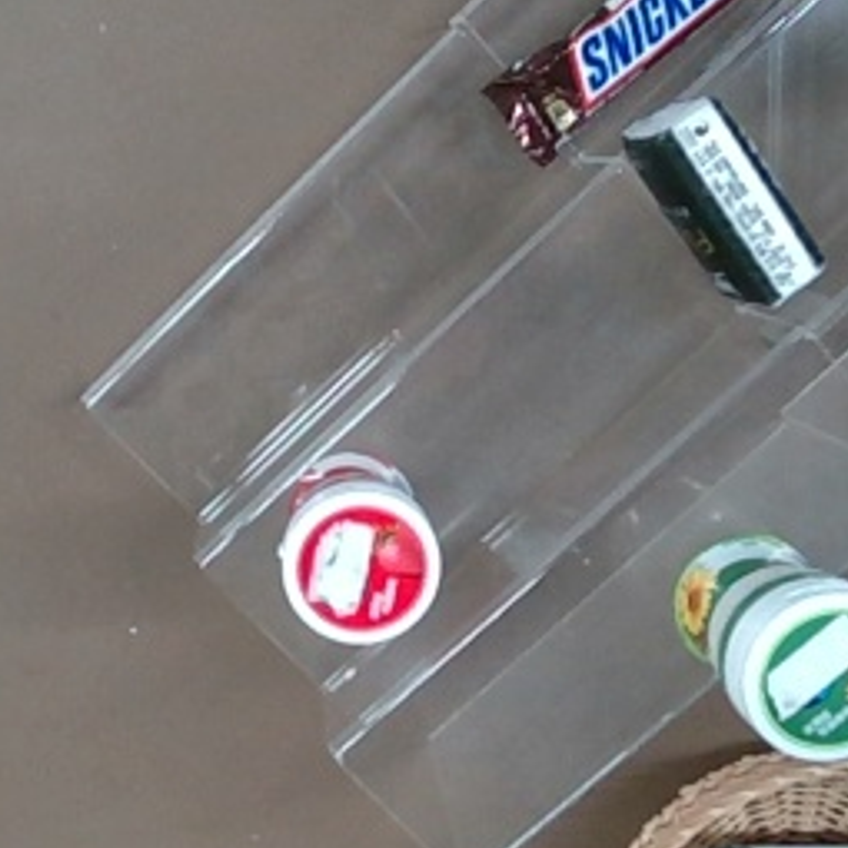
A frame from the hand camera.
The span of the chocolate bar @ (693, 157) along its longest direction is 7.0 cm.
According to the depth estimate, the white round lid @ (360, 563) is 40.8 cm from the camera.
